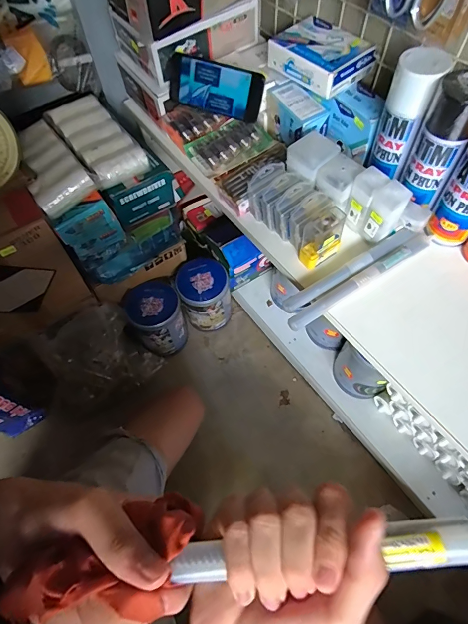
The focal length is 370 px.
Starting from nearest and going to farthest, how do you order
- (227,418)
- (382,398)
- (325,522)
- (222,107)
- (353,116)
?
1. (325,522)
2. (353,116)
3. (222,107)
4. (382,398)
5. (227,418)

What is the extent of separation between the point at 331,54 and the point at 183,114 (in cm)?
26.1

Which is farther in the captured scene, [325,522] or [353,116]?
[353,116]

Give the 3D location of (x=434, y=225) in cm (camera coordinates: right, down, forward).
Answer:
(30.4, -13.1, 56.1)

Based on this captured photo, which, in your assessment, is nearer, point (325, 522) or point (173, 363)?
point (325, 522)

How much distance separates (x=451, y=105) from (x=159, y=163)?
463 millimetres

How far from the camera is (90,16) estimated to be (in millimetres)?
664

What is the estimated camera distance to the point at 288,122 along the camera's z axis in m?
0.629

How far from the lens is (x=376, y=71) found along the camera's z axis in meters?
0.610

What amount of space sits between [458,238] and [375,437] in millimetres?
424

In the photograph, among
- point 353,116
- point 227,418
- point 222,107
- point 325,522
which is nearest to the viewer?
point 325,522

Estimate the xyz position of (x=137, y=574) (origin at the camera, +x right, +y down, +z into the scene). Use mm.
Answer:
(-50, 136, 192)

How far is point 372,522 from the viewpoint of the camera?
0.182m

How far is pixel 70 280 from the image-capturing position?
0.673 m

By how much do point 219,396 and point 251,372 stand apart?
9.2 centimetres

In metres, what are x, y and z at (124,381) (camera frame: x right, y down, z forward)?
(-0.233, 0.149, 0.788)

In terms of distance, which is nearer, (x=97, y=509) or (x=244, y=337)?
(x=97, y=509)

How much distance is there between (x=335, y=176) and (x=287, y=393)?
1.598ft

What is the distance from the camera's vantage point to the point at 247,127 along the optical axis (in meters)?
0.644

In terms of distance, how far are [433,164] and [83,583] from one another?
578mm

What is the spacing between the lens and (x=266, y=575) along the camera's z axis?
0.627ft

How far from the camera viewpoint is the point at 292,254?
1.946 feet

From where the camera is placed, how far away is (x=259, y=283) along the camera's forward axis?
0.908 metres
